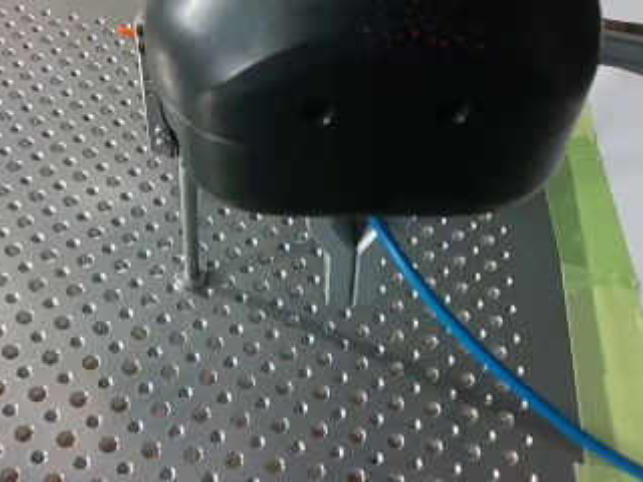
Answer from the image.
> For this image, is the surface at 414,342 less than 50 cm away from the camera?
yes
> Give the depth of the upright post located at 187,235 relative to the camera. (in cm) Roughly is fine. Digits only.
31
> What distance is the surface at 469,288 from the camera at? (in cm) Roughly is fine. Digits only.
37
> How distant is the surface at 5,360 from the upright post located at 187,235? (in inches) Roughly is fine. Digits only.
4
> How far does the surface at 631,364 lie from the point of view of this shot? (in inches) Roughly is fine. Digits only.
14
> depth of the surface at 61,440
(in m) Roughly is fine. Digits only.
0.29
